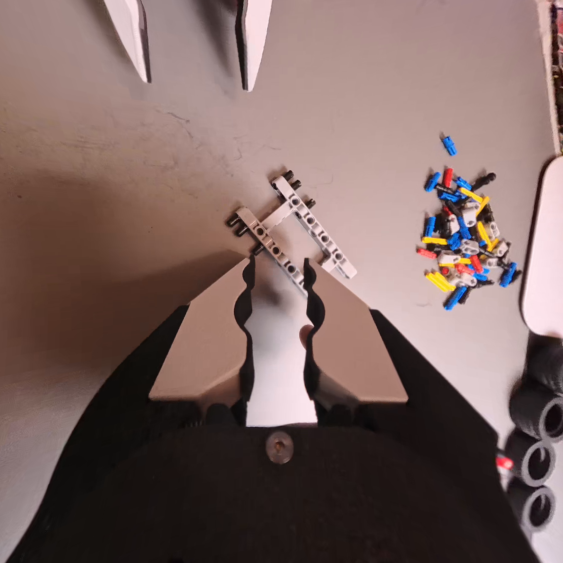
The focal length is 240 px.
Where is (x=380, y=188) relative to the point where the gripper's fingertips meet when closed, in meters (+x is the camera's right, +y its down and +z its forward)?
(0.077, -0.058, 0.030)

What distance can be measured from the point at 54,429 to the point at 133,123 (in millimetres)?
187

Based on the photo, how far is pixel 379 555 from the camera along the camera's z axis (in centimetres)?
3.7

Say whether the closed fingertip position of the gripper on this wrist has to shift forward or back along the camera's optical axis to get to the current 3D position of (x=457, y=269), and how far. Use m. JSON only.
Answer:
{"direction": "forward", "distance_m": 0.042}

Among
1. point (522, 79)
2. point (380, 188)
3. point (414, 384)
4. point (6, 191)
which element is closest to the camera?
point (414, 384)

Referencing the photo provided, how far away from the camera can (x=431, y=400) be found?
2.46 inches

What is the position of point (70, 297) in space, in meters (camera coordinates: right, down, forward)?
(-0.123, 0.009, 0.138)

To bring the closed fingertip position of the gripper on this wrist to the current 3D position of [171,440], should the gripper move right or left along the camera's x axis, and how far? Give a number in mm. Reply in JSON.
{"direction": "left", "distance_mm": 23}

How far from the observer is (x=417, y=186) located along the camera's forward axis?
7.48 inches

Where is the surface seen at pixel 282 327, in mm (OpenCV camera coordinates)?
(1, 33, 168)

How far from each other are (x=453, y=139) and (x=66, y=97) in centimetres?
27.3

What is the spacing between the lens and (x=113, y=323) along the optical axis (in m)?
0.144

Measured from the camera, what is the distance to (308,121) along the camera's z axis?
0.551 ft

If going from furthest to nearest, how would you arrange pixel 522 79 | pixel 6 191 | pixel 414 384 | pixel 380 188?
1. pixel 522 79
2. pixel 380 188
3. pixel 6 191
4. pixel 414 384

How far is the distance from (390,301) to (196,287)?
14.6cm

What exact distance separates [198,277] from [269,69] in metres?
0.149

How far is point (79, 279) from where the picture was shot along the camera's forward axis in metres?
0.139

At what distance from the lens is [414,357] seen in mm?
74

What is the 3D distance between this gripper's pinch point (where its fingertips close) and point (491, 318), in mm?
203

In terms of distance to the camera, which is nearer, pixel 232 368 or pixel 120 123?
pixel 232 368

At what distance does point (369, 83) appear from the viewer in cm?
17.7

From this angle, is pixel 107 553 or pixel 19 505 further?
pixel 19 505

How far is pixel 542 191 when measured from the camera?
21.6 centimetres

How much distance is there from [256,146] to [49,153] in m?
0.118

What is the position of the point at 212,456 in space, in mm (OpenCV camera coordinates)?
(-14, 36, 48)

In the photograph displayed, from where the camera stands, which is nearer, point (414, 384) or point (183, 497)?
point (183, 497)

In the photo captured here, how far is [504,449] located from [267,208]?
12.08 inches
